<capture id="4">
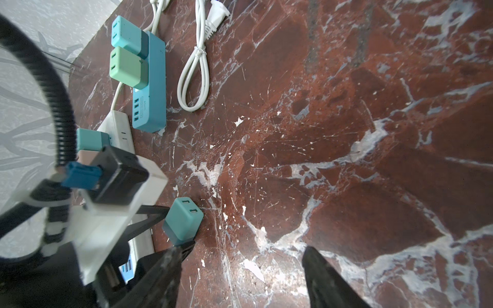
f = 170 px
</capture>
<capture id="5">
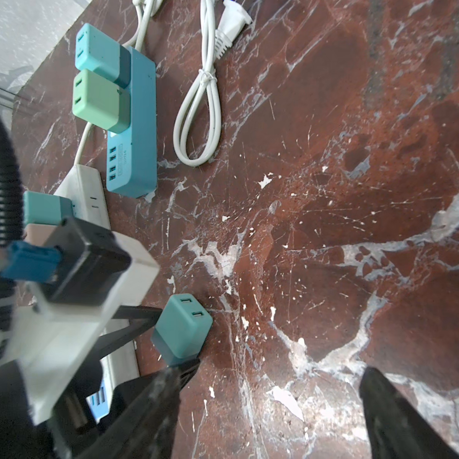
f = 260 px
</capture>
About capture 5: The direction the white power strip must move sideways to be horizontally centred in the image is right.
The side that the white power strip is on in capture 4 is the left.
